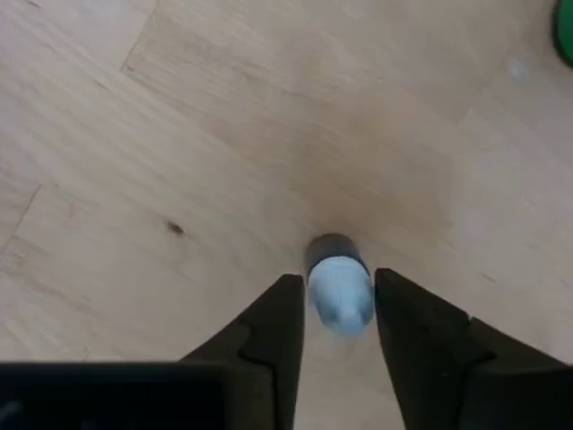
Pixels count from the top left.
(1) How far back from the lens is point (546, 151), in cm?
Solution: 12.7 centimetres
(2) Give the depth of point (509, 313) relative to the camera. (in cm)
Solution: 13.9 centimetres
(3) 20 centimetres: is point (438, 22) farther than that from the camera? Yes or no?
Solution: no
